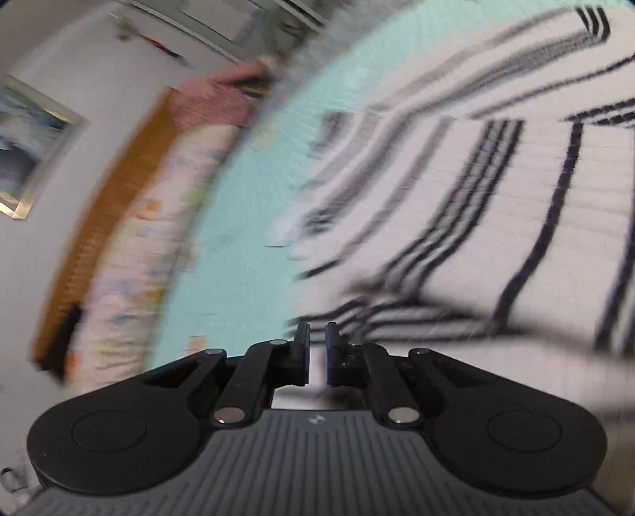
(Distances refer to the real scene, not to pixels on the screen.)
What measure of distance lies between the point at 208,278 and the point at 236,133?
2.491 ft

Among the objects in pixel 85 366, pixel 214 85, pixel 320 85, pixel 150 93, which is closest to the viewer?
pixel 320 85

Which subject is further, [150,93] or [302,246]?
[150,93]

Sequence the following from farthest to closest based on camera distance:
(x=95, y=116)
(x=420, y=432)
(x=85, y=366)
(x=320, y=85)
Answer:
(x=95, y=116) → (x=85, y=366) → (x=320, y=85) → (x=420, y=432)

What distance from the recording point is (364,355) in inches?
3.43

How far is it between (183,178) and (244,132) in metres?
0.34

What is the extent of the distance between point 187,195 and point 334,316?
0.86 meters

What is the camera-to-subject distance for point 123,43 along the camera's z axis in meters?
1.36

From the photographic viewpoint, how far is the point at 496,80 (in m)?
0.15

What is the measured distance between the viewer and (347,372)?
0.09 meters

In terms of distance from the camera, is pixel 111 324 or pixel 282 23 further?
pixel 282 23

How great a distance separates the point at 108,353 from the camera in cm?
62.3

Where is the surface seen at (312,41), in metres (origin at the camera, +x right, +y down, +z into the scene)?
(-0.030, -0.925, 1.005)

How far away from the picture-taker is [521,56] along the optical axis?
0.450ft

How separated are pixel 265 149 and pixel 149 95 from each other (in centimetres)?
161.4

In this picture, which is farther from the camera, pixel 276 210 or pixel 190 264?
pixel 190 264

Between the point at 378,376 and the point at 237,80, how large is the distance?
133.5cm

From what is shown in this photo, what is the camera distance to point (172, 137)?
141.6 centimetres

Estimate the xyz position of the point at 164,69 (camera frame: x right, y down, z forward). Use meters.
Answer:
(-1.109, -1.358, 1.578)

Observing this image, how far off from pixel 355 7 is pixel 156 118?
1244mm

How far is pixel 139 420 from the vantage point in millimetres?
48

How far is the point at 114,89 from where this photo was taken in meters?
1.33

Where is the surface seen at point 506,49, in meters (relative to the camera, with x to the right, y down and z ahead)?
(0.147, -0.164, 0.152)
